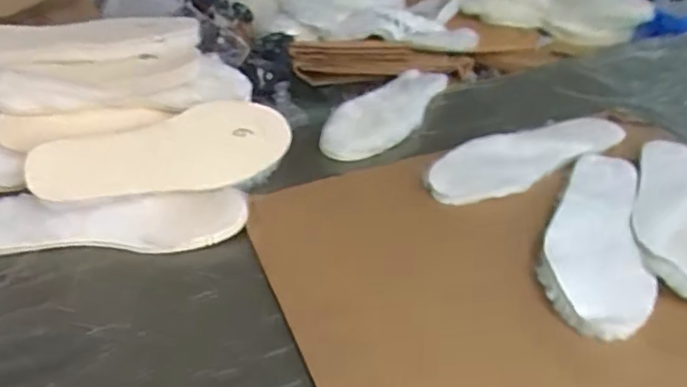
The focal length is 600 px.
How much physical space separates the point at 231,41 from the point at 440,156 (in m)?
0.330

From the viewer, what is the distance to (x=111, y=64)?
65.8cm

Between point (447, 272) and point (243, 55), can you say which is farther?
point (243, 55)

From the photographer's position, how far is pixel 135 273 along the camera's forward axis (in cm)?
58.6

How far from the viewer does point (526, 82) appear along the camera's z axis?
2.879 ft

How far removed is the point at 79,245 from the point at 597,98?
0.689 metres

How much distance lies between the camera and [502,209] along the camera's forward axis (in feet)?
2.062

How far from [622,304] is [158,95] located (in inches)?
19.93

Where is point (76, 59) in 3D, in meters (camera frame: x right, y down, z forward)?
(-0.288, -0.145, 0.648)

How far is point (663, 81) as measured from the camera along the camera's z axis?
34.44 inches

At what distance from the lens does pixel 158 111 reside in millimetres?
664

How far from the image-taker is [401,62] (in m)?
0.893

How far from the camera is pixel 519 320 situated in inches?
20.90

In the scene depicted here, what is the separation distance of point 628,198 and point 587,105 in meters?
0.230

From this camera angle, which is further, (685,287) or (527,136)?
(527,136)

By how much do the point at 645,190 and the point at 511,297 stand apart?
0.701 feet

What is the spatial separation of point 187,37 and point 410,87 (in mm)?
306

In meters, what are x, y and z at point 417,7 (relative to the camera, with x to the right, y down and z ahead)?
(0.132, -0.331, 1.070)

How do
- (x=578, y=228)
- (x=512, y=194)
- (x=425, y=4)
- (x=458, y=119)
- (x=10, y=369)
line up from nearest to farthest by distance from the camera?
1. (x=10, y=369)
2. (x=578, y=228)
3. (x=512, y=194)
4. (x=458, y=119)
5. (x=425, y=4)

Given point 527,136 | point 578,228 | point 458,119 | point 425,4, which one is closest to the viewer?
point 578,228

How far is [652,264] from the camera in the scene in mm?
540

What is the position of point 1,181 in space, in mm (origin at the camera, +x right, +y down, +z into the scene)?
(-353, -12, 619)

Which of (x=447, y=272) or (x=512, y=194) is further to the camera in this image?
(x=512, y=194)
